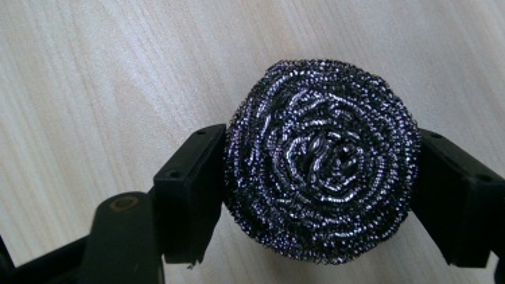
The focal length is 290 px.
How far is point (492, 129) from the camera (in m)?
0.113
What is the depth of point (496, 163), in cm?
11.3
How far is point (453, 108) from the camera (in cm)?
11.3
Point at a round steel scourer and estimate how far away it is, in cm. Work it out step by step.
Position in the image: (323, 135)
Edge pixels: (308, 261), (333, 60)
Size in the image = √((333 - 308)² + (261 - 60)²) = 203 px
True size ≈ 5.4 cm
Distance from the camera = focal length × true size / size in the image = 290 × 5.4 / 203 = 7.7 cm
